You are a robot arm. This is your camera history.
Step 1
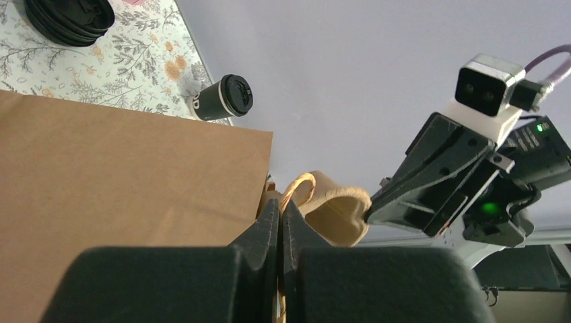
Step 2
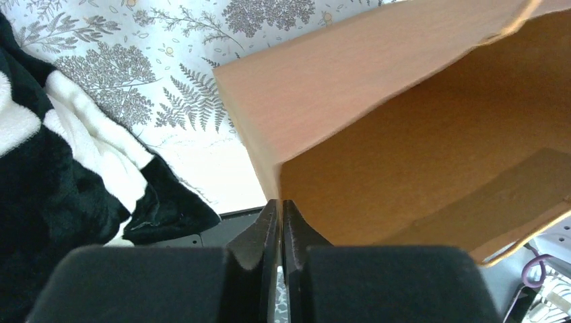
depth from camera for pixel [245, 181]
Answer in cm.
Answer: About 44.7 cm.
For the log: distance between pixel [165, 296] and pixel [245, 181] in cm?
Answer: About 42.0 cm.
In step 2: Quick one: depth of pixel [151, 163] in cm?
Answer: About 38.7 cm.
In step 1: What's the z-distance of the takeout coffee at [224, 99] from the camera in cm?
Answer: About 58.0 cm.
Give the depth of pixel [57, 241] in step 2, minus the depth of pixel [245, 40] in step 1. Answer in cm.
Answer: -45.7 cm.
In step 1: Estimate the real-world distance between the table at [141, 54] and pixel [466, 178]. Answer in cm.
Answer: About 56.8 cm.
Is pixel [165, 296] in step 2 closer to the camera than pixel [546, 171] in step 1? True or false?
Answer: True.
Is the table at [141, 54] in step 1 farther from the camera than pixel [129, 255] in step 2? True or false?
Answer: True.
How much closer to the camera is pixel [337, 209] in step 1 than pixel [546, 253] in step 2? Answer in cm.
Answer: 18.3 cm.
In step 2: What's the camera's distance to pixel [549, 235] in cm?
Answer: About 39.8 cm.
